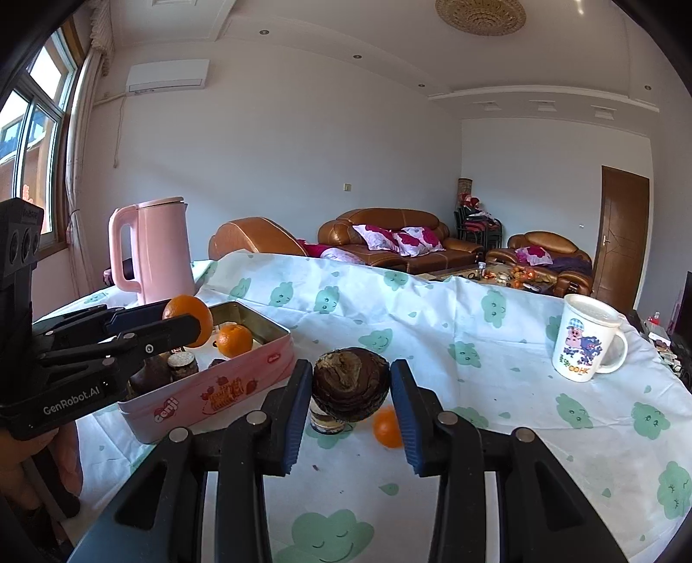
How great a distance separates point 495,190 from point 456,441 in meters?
4.751

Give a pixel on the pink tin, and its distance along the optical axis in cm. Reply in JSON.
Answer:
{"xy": [242, 381], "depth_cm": 23.3}

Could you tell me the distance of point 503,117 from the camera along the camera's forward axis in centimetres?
315.8

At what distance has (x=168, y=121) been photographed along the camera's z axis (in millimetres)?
1569

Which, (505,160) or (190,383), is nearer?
(190,383)

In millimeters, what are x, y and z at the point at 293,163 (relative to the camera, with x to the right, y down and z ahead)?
(-586, -1400, 2466)

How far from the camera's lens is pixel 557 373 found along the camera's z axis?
0.879ft

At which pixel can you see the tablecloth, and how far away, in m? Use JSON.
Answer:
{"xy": [513, 400], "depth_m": 0.232}

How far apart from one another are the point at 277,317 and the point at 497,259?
338.1 centimetres

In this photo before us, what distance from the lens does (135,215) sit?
360mm

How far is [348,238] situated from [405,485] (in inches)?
101.59

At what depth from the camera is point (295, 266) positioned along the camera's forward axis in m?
0.518

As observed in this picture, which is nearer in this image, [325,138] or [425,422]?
[425,422]

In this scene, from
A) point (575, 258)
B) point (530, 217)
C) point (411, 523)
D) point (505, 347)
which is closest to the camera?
point (411, 523)

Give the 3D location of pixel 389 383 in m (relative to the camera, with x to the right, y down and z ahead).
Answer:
(0.019, 0.039, 0.116)

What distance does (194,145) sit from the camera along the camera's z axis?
182.5 centimetres

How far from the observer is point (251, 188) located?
2295mm

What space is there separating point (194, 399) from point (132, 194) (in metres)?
2.449

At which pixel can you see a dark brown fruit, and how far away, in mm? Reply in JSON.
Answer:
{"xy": [349, 386], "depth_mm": 112}

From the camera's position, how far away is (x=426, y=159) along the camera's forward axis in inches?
139.51
